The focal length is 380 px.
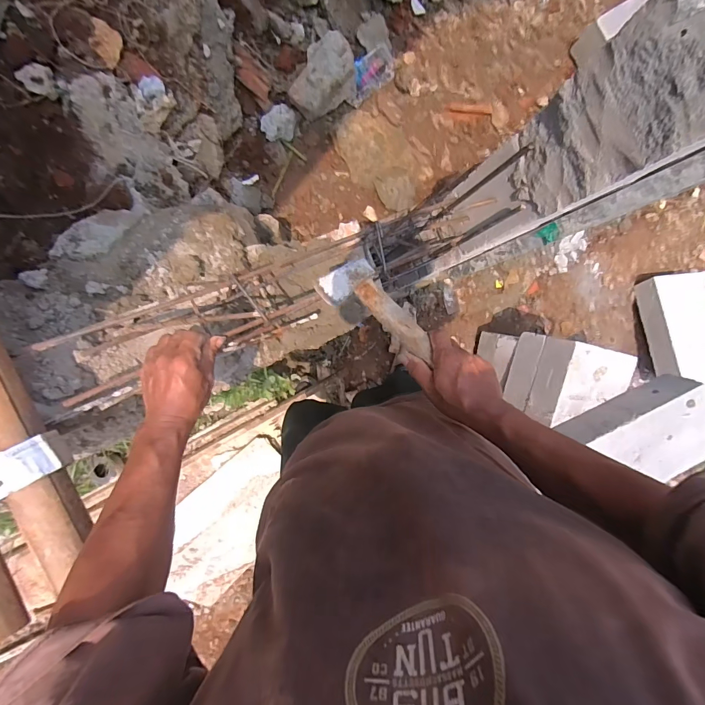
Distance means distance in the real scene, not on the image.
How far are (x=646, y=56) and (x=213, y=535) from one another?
1355mm

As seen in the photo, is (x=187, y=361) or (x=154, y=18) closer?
(x=187, y=361)

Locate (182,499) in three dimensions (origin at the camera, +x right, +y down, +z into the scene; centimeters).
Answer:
(-51.9, 44.8, 116.0)

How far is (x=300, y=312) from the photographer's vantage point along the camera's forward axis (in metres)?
0.643

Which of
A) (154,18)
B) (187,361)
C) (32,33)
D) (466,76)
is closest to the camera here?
(187,361)

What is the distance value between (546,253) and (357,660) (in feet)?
4.592

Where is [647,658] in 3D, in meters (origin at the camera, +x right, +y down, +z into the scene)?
(0.114, 0.118, 0.147)

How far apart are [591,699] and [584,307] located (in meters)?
1.472

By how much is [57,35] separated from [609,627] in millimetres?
988

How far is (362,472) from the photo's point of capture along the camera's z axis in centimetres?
35.0

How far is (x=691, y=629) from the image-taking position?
156mm

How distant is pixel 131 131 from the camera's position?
2.381 feet

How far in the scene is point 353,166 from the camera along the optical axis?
0.999 meters

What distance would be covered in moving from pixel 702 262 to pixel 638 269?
0.793 feet

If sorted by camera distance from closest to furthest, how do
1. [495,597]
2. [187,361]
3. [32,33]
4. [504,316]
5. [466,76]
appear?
1. [495,597]
2. [187,361]
3. [32,33]
4. [466,76]
5. [504,316]

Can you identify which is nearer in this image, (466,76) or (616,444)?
(616,444)

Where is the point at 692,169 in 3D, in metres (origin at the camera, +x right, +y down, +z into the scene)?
(0.363, -0.195, 0.405)

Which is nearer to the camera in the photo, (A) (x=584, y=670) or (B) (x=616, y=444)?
(A) (x=584, y=670)

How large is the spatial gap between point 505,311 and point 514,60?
72.0 centimetres

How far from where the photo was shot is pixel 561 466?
34.9 centimetres

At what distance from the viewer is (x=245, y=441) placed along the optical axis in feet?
3.725

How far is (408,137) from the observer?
3.406ft

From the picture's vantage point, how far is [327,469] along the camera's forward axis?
0.394m
